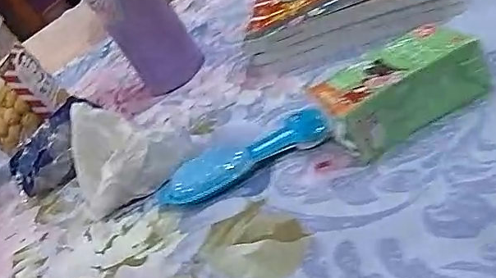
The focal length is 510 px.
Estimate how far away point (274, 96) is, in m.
0.339
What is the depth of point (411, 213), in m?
0.200
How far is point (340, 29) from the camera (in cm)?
33.0
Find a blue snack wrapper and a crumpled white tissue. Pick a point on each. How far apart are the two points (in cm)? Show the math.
Blue snack wrapper: at (45, 153), depth ≈ 39.6 cm
Crumpled white tissue: at (115, 157), depth ≈ 31.3 cm
Gap across the image ≈ 8.2 cm
Depth gap = 39.6 - 31.3 = 8.3 cm
Straight-line distance = √(gap across the image² + depth gap²) = √(8.2² + 8.3²) = 11.7 cm
